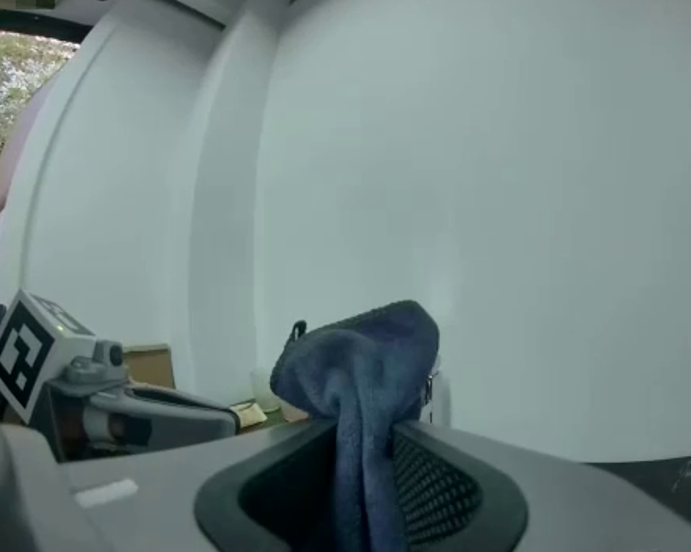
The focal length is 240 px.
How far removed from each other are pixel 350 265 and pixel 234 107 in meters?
0.736

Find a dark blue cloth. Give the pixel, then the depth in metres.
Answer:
(358, 395), 0.098 metres

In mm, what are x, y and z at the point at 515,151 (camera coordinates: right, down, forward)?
(269, -211, 314)

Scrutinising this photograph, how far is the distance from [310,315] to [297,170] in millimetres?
403

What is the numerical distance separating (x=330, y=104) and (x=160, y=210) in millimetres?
691

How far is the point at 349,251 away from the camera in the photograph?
50.6 centimetres

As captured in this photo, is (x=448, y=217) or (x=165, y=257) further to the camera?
(x=165, y=257)

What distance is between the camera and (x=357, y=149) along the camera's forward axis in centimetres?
52.0

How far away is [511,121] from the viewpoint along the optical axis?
319 millimetres

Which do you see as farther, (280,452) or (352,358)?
(352,358)

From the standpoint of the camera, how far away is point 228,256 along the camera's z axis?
66.3 centimetres

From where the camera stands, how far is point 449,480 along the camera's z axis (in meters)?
0.054

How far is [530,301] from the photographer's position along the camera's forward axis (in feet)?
0.943

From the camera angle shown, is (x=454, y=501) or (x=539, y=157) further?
(x=539, y=157)

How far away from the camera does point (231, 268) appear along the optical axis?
0.664m

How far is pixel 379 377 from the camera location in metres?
0.102

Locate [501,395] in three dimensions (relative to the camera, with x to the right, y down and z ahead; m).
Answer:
(0.241, 0.181, 0.292)

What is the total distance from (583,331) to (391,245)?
1.135 feet
